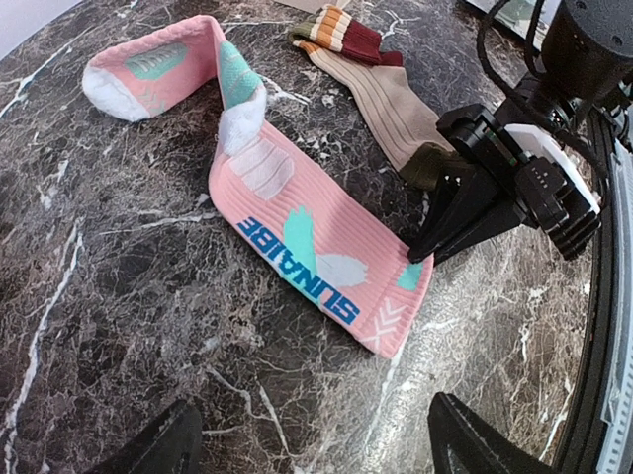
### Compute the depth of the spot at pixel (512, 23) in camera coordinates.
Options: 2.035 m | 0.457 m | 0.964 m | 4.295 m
0.457 m

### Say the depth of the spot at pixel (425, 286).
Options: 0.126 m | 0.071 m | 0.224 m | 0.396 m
0.224 m

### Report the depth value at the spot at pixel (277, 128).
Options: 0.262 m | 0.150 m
0.262 m

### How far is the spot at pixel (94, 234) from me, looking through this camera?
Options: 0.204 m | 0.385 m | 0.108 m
0.204 m

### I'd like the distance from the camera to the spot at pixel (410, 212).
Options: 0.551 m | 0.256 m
0.256 m

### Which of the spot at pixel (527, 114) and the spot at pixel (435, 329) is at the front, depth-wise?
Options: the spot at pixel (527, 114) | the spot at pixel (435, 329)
the spot at pixel (527, 114)

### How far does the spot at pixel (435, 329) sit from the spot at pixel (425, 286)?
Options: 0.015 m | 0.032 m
0.032 m

